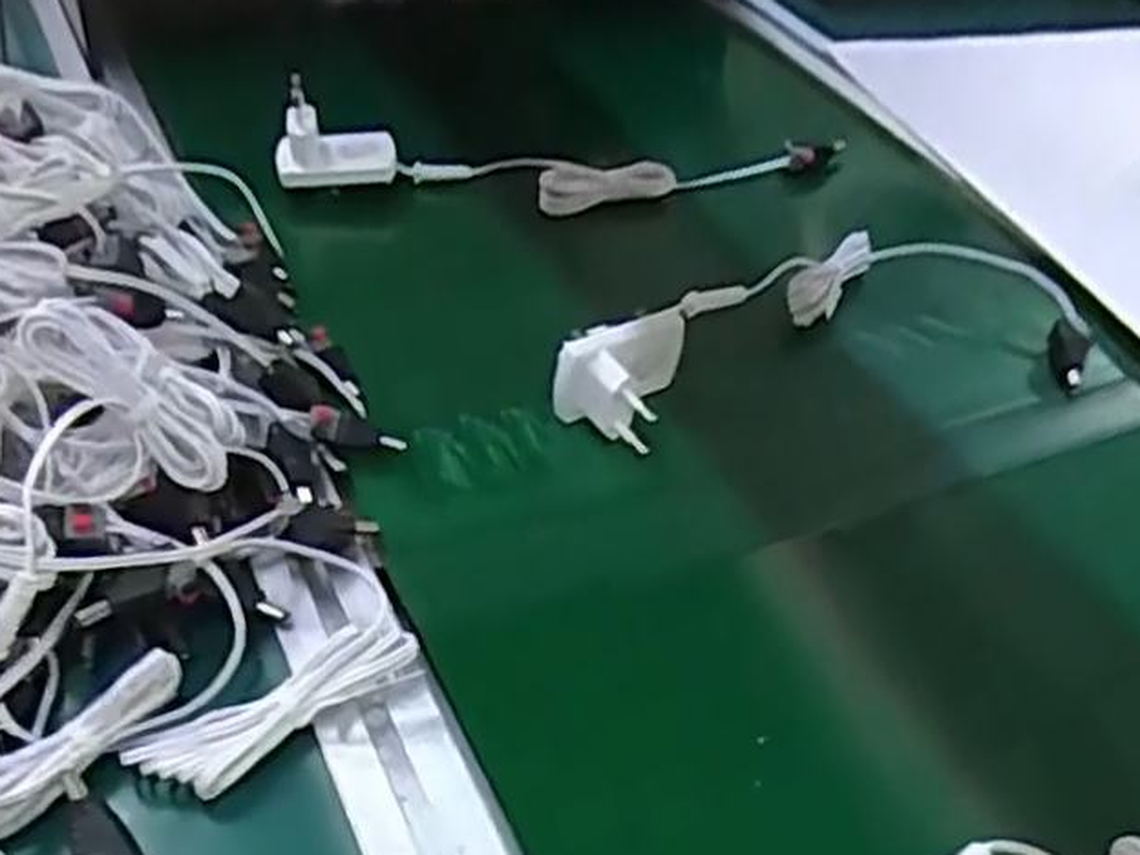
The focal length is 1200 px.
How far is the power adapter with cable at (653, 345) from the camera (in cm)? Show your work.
Opposite edges: (552, 378), (1072, 301)
Actual span ~ 23.9 cm
Span in pixels = sqrt((1072 - 552)**2 + (378 - 301)**2) = 526 px
Distance from the camera = focal length * actual span / span in pixels = 1200 * 23.9 / 526 = 54.5 cm
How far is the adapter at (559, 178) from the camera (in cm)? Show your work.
Opposite edges: (284, 105), (813, 171)
Actual span ~ 28.4 cm
Span in pixels = sqrt((813 - 284)**2 + (171 - 105)**2) = 533 px
Distance from the camera = focal length * actual span / span in pixels = 1200 * 28.4 / 533 = 63.9 cm
